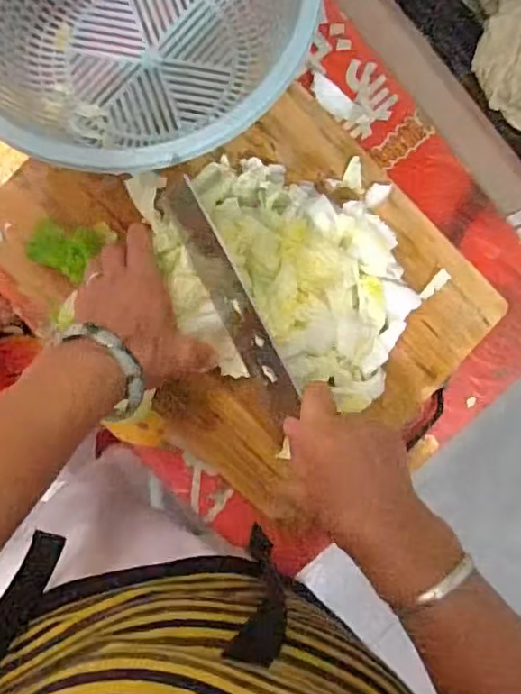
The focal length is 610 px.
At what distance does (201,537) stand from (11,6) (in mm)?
484

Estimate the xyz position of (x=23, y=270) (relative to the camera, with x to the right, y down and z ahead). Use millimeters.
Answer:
(-205, -66, 535)

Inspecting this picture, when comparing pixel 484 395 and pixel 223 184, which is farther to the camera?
pixel 484 395

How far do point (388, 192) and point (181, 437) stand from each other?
291 mm

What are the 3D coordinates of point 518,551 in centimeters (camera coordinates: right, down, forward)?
(52.8, 41.7, 125.2)

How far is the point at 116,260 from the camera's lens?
46.9cm

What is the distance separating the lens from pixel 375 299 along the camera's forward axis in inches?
20.92

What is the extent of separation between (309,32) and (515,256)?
0.31 metres

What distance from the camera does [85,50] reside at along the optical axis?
52.6 cm

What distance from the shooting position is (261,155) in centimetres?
54.7

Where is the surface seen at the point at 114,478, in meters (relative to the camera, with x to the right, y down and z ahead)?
(-0.222, 0.200, 0.947)

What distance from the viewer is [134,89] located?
0.53 meters

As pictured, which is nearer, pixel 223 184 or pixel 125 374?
pixel 125 374

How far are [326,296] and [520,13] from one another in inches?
9.66

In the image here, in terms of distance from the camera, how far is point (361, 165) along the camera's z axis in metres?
0.55

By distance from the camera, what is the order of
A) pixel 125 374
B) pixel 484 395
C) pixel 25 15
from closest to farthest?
pixel 125 374
pixel 25 15
pixel 484 395

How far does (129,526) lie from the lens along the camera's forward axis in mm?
614

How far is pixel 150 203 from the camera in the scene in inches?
18.87

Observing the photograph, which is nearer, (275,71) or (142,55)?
(275,71)

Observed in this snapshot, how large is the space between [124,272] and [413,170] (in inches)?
11.60

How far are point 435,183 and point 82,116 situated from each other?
0.33 m

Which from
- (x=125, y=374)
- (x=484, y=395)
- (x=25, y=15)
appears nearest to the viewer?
(x=125, y=374)

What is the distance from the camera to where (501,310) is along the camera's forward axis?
572 mm
